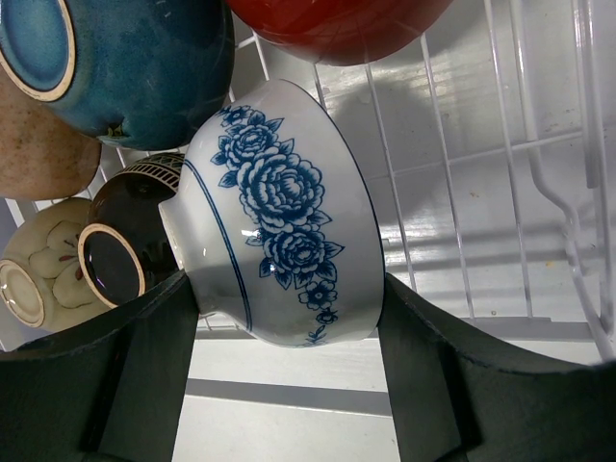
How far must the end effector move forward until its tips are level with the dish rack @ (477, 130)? about 91 mm
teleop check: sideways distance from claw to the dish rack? right by 97 mm
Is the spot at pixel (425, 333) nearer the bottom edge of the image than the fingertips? yes
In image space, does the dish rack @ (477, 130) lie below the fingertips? no
